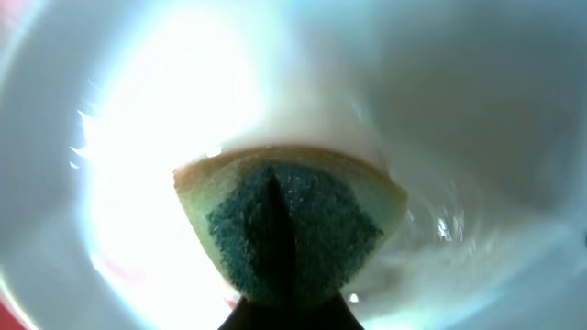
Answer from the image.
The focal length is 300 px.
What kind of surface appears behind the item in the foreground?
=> A glossy, whitish, rounded surface that resembles a dish or bowl lies behind it.
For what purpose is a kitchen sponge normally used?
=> Cleaning and scrubbing dishes.
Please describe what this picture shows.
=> A blurry close-up shows a folded, sponge-like object with a dark green textured face and a tan edge, held in front of a glossy, whitish rounded surface.
Is the spot at pixel (417,84) farther from the camera than the spot at pixel (134,267), or is it the other way around?
=> The spot at pixel (134,267)
How far from the camera would you say the sponge at (289,225) is? Use inches.
=> 3.1 inches
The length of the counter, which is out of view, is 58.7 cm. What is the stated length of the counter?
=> 58.7 cm.
How far is the sponge at (289,225) from the spot at pixel (162,261)? Use inches.
=> 1.9 inches
